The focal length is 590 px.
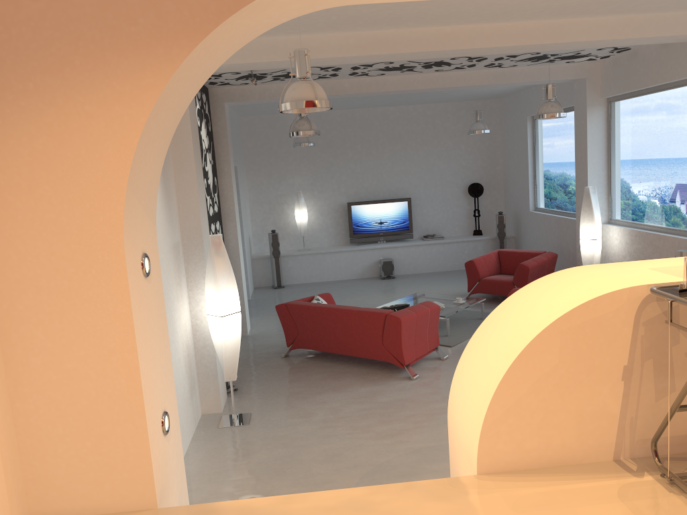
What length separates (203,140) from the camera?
7361mm

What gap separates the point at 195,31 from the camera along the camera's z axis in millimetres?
2135

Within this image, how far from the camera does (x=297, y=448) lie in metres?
4.98

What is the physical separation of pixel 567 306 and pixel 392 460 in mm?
2689

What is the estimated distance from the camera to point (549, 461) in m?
2.47

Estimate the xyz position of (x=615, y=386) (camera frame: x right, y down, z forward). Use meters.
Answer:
(1.12, 0.53, 2.44)

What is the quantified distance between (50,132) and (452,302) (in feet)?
22.8

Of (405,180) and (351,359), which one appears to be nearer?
(351,359)

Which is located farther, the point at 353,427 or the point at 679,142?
the point at 679,142

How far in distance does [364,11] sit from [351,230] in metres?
8.03

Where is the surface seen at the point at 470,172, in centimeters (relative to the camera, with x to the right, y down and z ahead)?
(274, -185, 1284)

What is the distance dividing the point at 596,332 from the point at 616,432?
44cm

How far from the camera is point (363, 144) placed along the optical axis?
12603mm

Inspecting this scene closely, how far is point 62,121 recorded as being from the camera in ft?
7.04

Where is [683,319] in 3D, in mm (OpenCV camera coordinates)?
(1382, 252, 2419)

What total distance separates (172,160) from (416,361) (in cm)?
335

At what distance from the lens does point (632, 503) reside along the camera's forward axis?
7.13 ft

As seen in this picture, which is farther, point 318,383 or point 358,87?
point 358,87

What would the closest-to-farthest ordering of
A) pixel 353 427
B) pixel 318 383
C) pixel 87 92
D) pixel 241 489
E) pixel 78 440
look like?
pixel 87 92 < pixel 78 440 < pixel 241 489 < pixel 353 427 < pixel 318 383

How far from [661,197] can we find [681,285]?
5936mm

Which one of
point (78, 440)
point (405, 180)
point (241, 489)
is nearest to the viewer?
point (78, 440)

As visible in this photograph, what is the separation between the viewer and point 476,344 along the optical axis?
9.19ft

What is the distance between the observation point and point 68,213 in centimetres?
219
